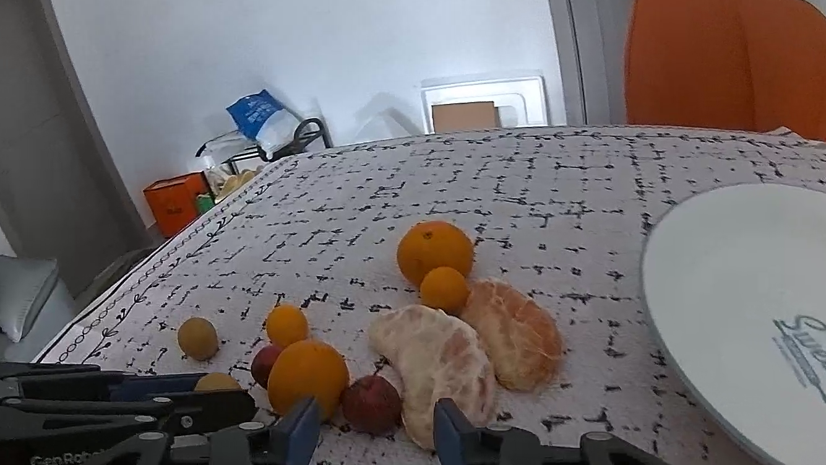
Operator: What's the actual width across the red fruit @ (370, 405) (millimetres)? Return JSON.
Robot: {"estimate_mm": 24}
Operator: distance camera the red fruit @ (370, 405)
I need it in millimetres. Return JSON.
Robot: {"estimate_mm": 189}
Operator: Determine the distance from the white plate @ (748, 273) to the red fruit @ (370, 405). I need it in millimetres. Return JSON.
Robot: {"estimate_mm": 206}
